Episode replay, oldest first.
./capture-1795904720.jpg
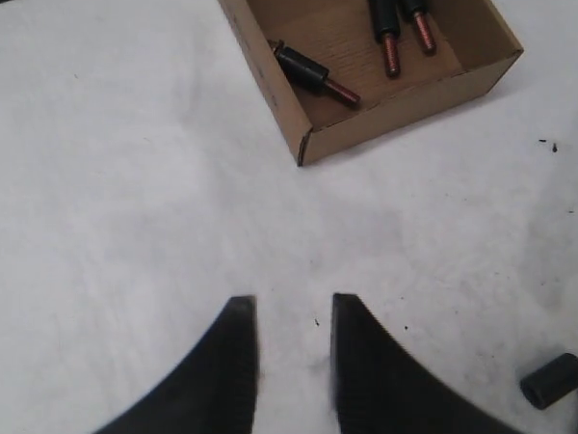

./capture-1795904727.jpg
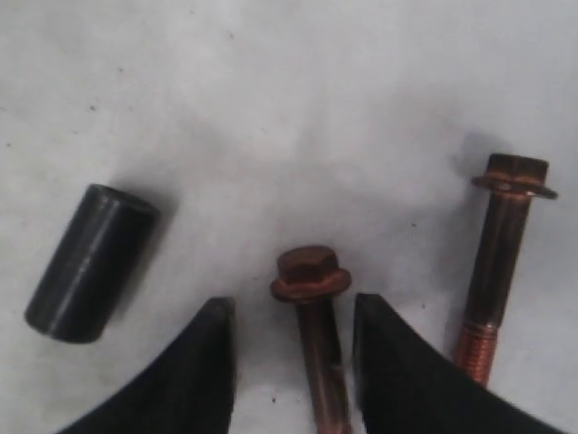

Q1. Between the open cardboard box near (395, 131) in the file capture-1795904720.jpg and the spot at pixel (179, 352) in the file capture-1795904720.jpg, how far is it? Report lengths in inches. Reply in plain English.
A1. My estimate is 7.6 inches.

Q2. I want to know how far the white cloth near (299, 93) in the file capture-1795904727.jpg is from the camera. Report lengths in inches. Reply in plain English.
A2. Depth: 4.8 inches.

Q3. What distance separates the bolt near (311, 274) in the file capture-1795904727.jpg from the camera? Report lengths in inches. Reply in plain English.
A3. 4.6 inches or so.

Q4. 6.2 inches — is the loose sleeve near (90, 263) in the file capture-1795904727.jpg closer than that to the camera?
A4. yes

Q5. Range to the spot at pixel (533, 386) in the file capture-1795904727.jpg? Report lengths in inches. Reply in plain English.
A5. The depth is 5.5 inches.

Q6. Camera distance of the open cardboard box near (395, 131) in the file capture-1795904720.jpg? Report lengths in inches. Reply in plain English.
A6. Maybe 12.5 inches.

